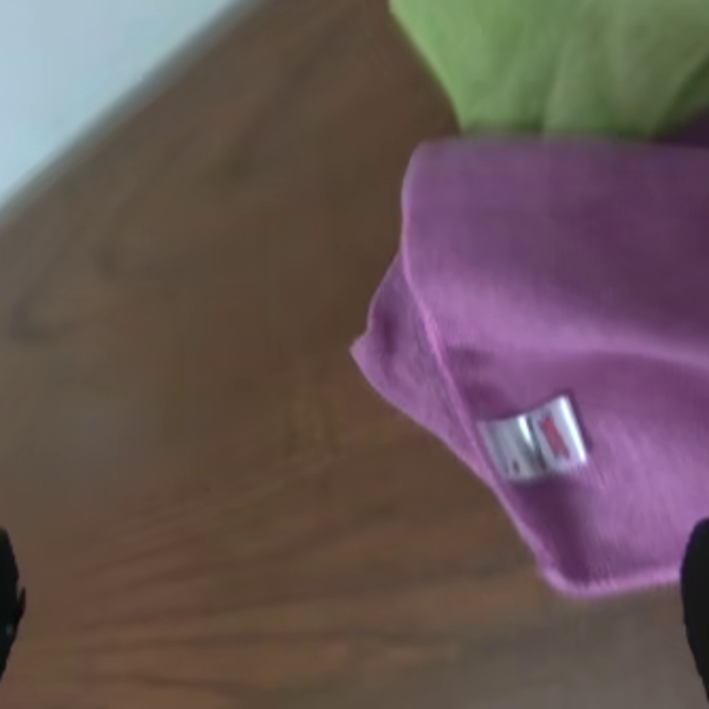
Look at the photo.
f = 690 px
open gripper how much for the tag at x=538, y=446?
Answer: 2.0 centimeters
